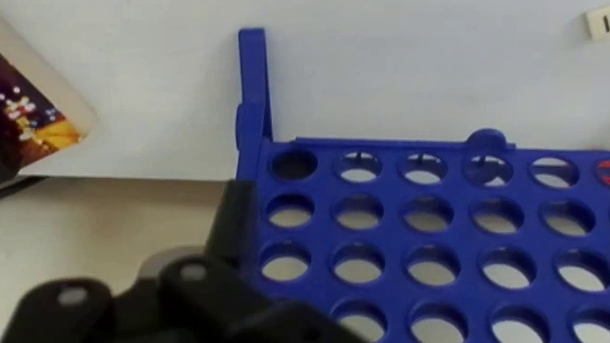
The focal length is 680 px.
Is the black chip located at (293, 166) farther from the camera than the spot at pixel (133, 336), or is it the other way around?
That's the black chip located at (293, 166).
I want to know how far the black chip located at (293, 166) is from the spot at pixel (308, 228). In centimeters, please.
That's roughly 5.0cm.
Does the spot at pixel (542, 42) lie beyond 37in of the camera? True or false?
False
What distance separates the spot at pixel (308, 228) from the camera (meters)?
0.329m, roughly.
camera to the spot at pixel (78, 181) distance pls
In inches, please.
20.4in or so.
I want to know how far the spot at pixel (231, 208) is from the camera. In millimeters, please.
Somewhere near 143mm.
